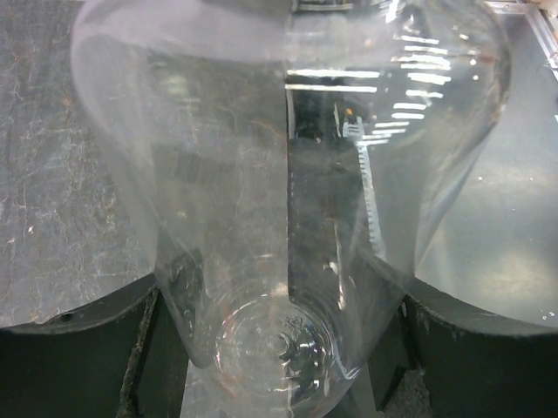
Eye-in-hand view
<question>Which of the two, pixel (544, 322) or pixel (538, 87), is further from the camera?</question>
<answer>Pixel (538, 87).</answer>
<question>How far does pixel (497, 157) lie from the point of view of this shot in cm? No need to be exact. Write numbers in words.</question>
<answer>Fifty-five centimetres.</answer>
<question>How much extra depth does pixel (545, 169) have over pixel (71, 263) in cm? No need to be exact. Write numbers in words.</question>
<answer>Ten centimetres.</answer>
